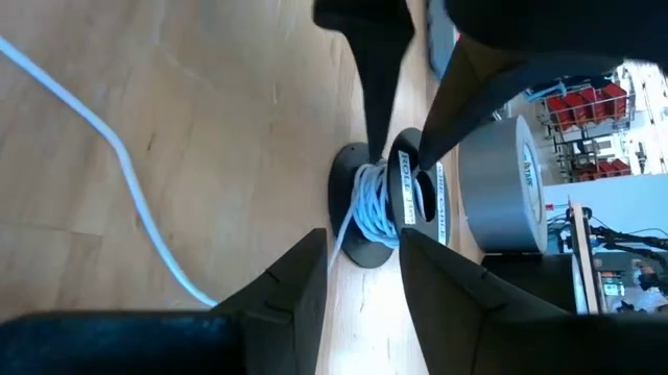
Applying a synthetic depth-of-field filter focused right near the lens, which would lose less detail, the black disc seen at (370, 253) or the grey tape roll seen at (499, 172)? the black disc
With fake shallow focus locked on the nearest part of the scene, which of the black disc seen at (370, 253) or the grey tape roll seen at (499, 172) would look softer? the grey tape roll
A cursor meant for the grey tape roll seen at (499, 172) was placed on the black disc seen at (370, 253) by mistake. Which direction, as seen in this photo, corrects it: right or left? right
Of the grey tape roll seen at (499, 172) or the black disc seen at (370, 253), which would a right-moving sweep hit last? the grey tape roll
